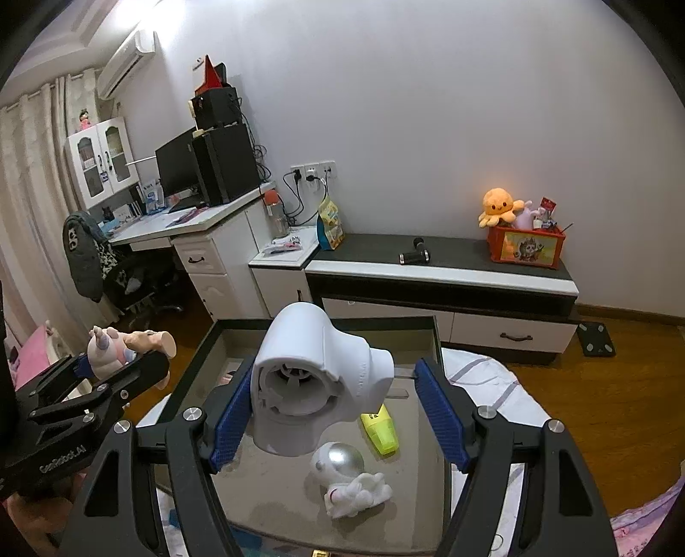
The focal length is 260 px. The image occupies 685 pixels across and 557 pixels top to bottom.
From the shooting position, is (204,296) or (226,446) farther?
(204,296)

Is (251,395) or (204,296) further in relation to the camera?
(204,296)

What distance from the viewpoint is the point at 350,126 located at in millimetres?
1017

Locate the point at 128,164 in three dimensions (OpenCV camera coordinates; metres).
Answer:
(-1.679, -1.043, 1.425)

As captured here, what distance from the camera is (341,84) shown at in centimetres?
89.7

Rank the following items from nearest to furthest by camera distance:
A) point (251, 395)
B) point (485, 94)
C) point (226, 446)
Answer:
point (226, 446) < point (251, 395) < point (485, 94)

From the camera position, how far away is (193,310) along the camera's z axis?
1.744 meters

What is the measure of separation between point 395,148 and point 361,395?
1168mm

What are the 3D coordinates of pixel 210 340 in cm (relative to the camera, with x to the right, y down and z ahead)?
(-16.2, 6.0, 30.9)

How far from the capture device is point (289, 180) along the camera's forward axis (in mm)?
1266

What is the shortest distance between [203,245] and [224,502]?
103.8 cm

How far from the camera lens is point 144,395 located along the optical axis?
115.7 cm

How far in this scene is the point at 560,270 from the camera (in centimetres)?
80.4

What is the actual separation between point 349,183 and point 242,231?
0.553 m

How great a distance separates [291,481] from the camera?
0.196 m

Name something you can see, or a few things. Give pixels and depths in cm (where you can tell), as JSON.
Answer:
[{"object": "red toy box", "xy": [526, 248], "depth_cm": 84.2}, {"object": "white plastic appliance", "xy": [312, 372]}, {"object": "low cabinet", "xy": [441, 274], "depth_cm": 92.9}, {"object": "yellow highlighter", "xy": [381, 432], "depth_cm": 21.1}, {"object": "tray", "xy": [385, 321], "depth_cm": 28.5}]

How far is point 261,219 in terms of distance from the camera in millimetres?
1257

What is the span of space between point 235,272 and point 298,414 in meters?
1.139
